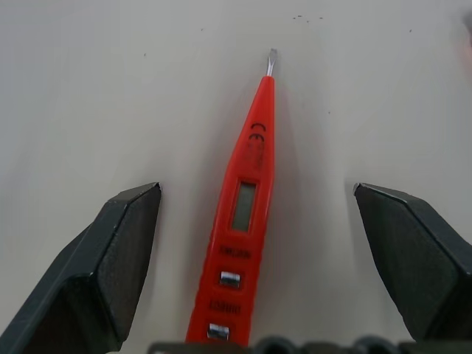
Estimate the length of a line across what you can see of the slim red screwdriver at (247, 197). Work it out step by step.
True span ≈ 1.6 cm
Edge pixels: (220, 193), (269, 202)
Apparent span = √((269 − 220)² + (202 − 193)²) = 50 px
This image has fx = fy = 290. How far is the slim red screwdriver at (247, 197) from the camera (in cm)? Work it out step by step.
Depth = focal length × true span ÷ apparent span = 290 × 1.6 ÷ 50 = 9.3 cm
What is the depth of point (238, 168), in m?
0.099
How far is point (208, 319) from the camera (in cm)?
8.2
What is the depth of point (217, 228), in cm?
9.1
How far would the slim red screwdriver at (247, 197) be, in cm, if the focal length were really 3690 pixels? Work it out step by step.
Depth = focal length × true span ÷ apparent span = 3690 × 1.6 ÷ 50 = 118.1 cm
